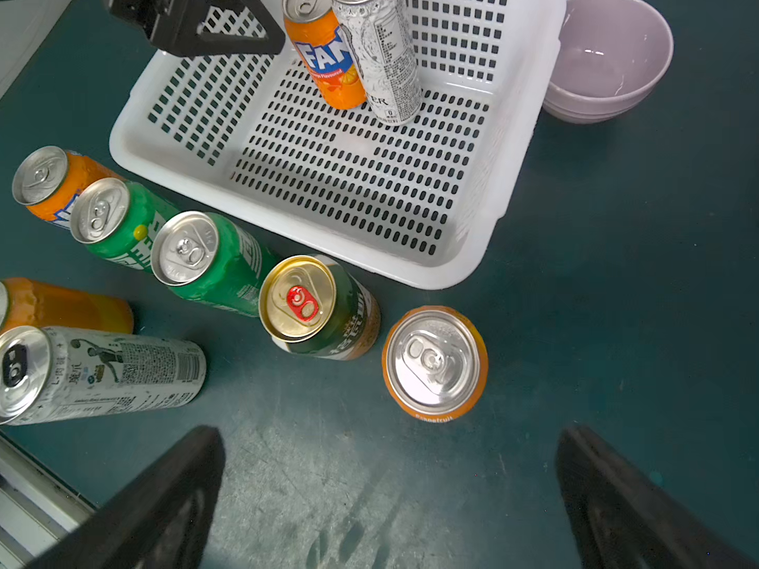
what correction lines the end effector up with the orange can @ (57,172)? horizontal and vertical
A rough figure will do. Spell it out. Twenty-nine centimetres left and one centimetre up.
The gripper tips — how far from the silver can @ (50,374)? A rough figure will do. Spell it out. Twenty-four centimetres.
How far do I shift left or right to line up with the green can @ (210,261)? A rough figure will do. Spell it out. Thirteen centimetres left.
